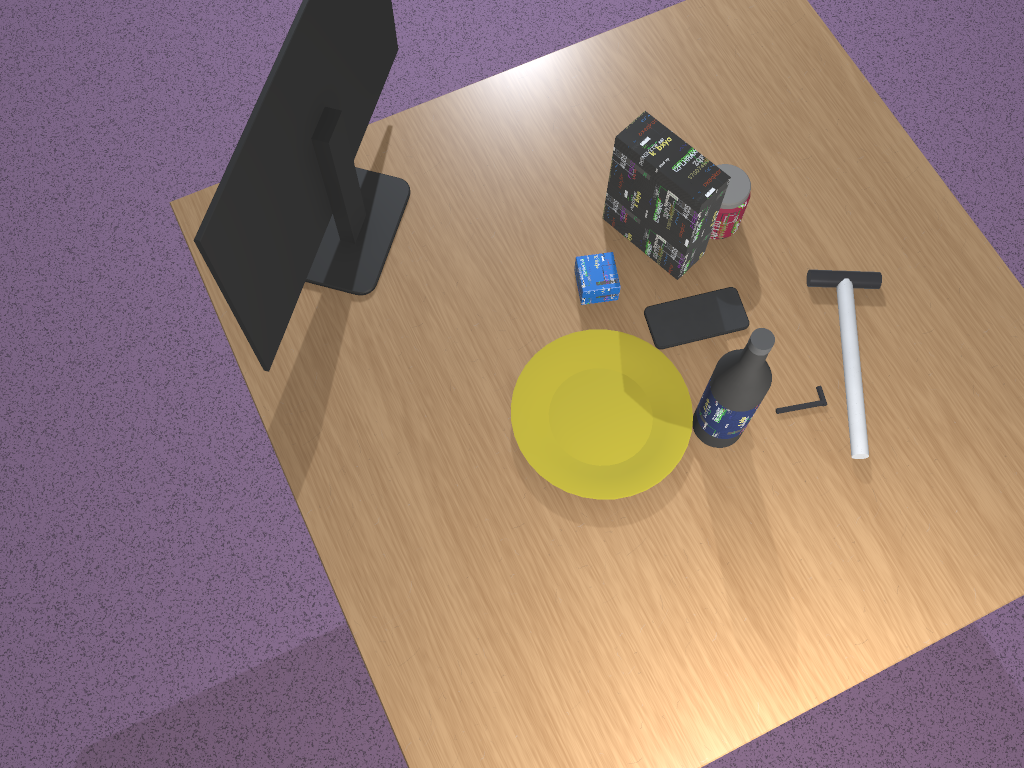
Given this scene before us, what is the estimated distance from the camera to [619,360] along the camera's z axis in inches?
63.18

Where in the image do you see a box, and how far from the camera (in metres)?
[663, 194], 1.517 metres

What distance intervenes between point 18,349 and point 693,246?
1.635 metres

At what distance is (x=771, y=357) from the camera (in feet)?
5.307

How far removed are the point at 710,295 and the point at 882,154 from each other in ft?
1.337

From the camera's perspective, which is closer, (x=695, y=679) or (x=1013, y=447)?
(x=695, y=679)

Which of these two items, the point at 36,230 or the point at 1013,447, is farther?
the point at 36,230

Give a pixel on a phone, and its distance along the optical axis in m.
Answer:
[696,318], 1.633 m

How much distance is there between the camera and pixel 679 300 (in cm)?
164.5

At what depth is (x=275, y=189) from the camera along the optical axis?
1355 mm

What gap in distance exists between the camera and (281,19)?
109.75 inches

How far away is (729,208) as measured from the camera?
1.610 m

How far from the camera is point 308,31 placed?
52.22 inches

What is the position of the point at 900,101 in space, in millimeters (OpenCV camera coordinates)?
(991, -721, 2697)

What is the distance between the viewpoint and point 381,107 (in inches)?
105.59

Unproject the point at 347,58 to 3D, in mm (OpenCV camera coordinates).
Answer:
(-233, -461, 1497)

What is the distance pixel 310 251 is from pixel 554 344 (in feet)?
1.272

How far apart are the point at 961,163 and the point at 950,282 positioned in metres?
1.117

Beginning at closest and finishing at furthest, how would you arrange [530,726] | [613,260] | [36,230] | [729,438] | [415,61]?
[530,726] < [729,438] < [613,260] < [36,230] < [415,61]
